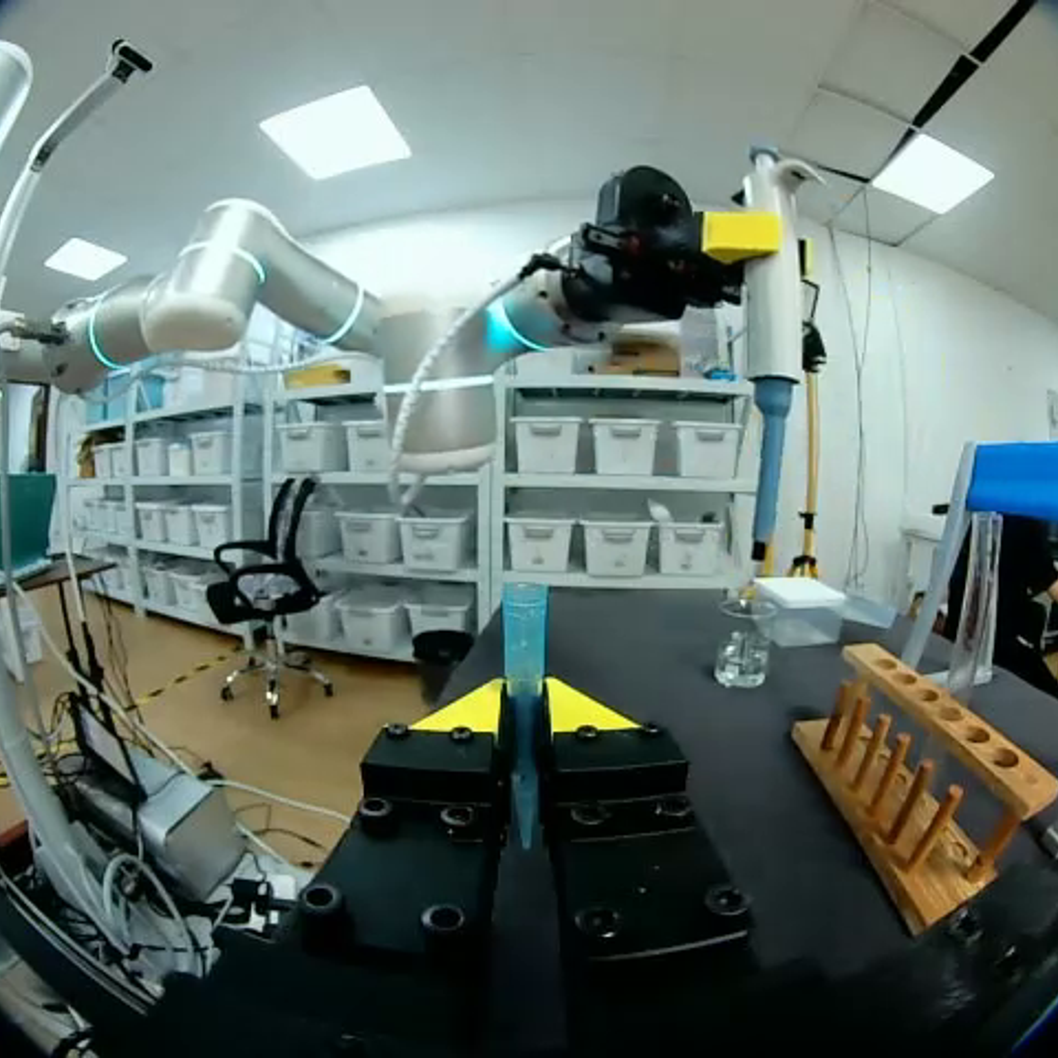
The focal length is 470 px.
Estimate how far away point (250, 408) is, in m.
2.215
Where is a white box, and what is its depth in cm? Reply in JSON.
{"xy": [622, 439], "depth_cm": 186.7}
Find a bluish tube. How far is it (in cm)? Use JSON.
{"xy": [770, 391], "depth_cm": 19.2}
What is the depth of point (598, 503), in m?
2.255
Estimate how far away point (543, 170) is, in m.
2.045
